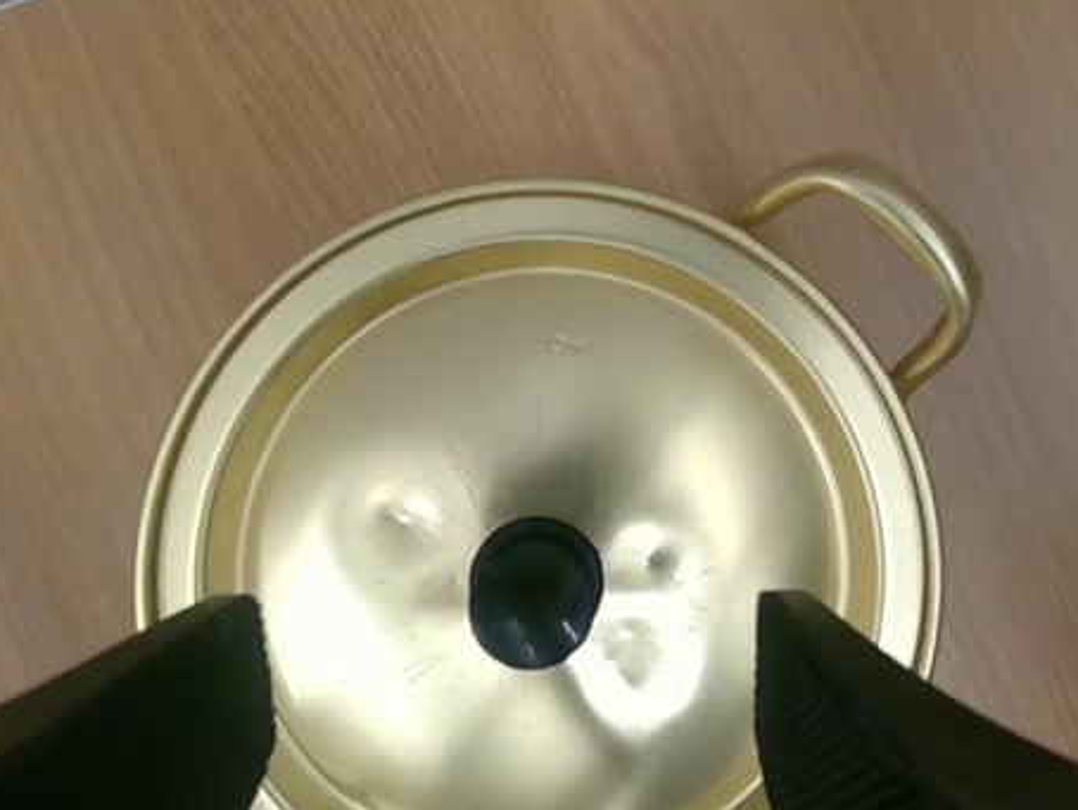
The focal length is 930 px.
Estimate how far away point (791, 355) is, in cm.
20.4
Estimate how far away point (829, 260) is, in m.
0.273
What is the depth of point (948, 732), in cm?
7.8
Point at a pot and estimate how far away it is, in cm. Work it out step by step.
Pixel: (511, 447)
Edge pixels: (138, 560), (939, 560)
Size in the image = 939 - 138 = 801 px
True size ≈ 17.4 cm
Depth = focal length * true size / size in the image = 930 * 17.4 / 801 = 20.2 cm
